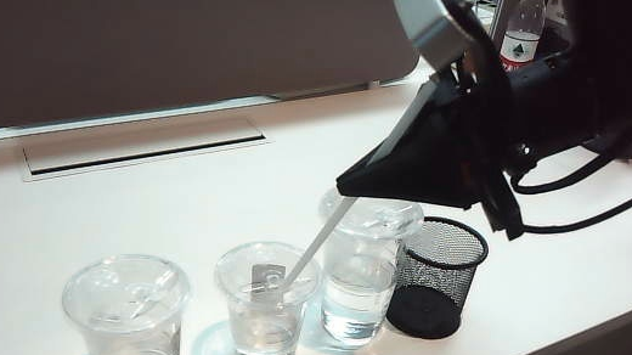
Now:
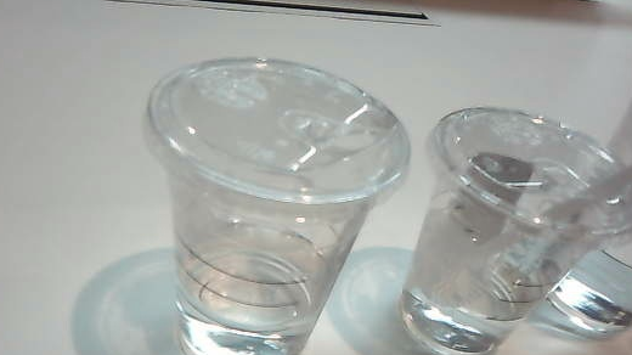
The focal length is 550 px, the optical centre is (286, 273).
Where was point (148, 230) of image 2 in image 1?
[80, 344]
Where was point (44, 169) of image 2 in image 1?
[10, 320]
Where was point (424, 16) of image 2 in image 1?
[263, 136]
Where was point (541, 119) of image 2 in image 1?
[273, 246]
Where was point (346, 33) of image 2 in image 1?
[203, 166]
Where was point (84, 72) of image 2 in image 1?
[22, 245]
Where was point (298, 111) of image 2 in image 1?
[134, 283]
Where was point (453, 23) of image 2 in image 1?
[283, 136]
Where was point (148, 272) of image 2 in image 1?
out of view
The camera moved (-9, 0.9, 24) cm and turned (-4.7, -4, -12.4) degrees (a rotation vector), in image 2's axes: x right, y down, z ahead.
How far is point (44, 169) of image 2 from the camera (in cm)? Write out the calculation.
In image 1: (10, 320)
Lens distortion: small
Corrected for the turn = (10, 320) rotated by (4.7, 4, 12.4) degrees = (57, 220)
Parallax in y = 220 − 169 = 51 px
Pixels from centre = 220 − 273 = -53 px
Depth = (focal length × move down − pixels from centre × move ahead) / parallax = (550 × 0.9 − (-53) × 24) / 51 = (495 − (-1272)) / 51 = 1767 / 51 = 34.6 cm
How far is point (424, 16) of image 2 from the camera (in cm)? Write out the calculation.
In image 1: (263, 136)
Lens distortion: small
Corrected for the turn = (263, 136) rotated by (4.7, 4, 12.4) degrees = (337, 89)
Parallax in x = 337 − 424 = -87 px
Pixels from centre = 337 − 286 = 51 px
Depth = (focal length × move right − pixels from centre × move ahead) / parallax = (550 × (-9) − 51 × 24) / (-87) = (-4950 − 1224) / (-87) = -6174 / (-87) = 71.0 cm
